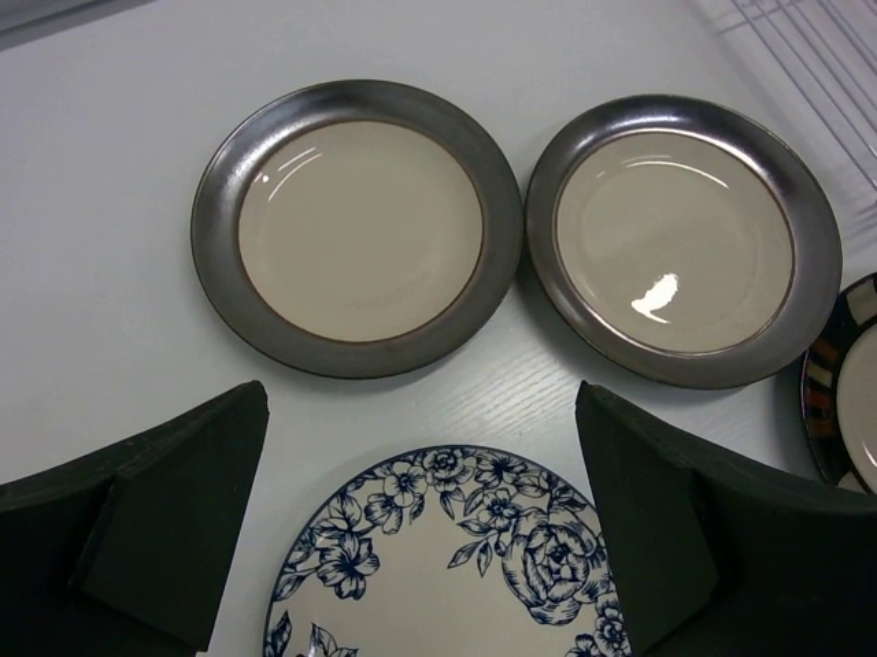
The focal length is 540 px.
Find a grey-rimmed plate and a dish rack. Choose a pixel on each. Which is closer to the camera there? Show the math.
Grey-rimmed plate: at (330, 103), depth ≈ 39.1 cm
Dish rack: at (805, 54), depth ≈ 45.8 cm
Depths: 39.1 < 45.8
Closer: grey-rimmed plate
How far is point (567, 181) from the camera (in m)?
0.392
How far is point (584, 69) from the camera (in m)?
0.440
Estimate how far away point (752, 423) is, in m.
0.362
